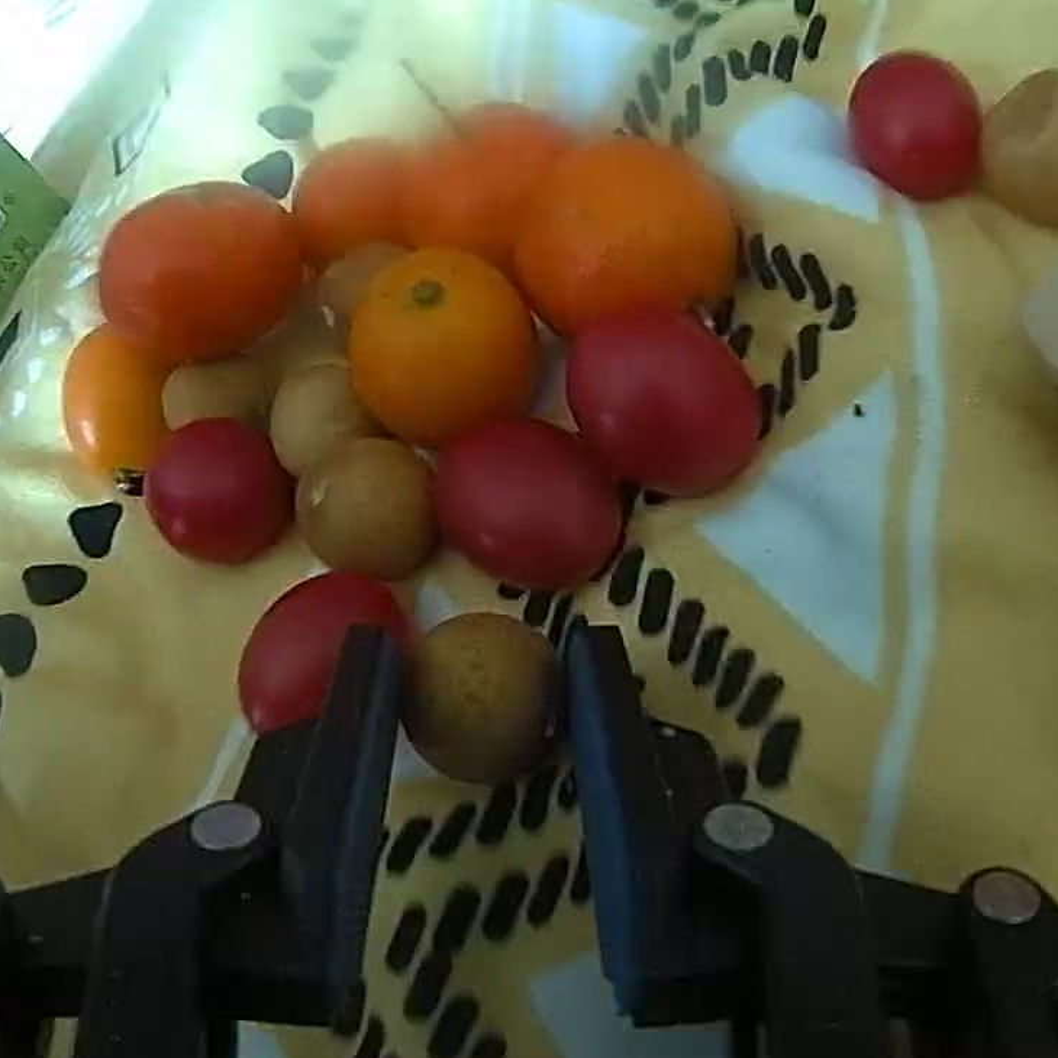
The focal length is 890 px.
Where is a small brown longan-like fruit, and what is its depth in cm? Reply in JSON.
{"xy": [477, 696], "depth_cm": 11.2}
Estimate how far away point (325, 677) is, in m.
0.129
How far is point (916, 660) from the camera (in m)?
0.099
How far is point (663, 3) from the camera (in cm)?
17.2
